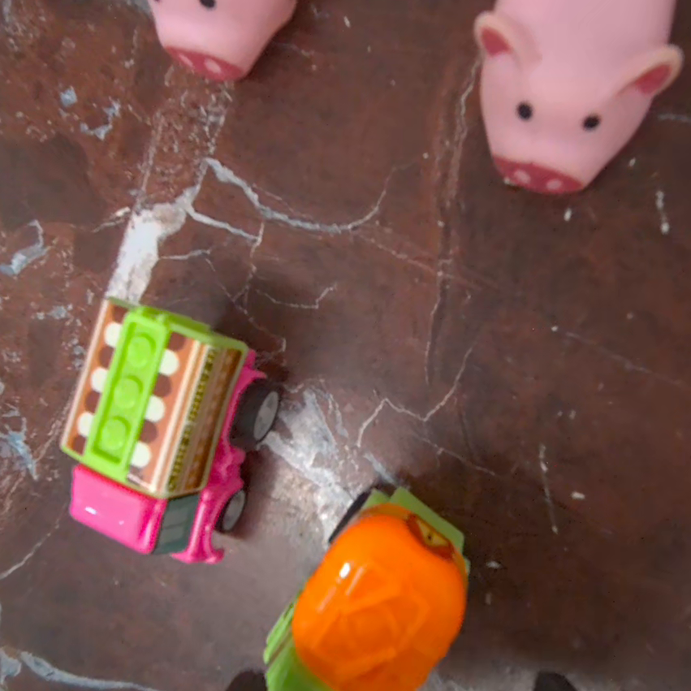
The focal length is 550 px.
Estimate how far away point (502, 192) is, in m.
0.118
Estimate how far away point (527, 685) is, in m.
0.123
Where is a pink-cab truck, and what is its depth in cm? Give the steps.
Pixel: (177, 403)
Edge pixels: (125, 546), (201, 324)
Size in pixels = sqrt((201 - 125)^2 + (546 - 324)^2) = 235 px
Actual size: about 4.2 cm
Depth = focal length * actual size / size in pixels = 550 * 4.2 / 235 = 9.8 cm
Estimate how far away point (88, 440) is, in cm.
10.2
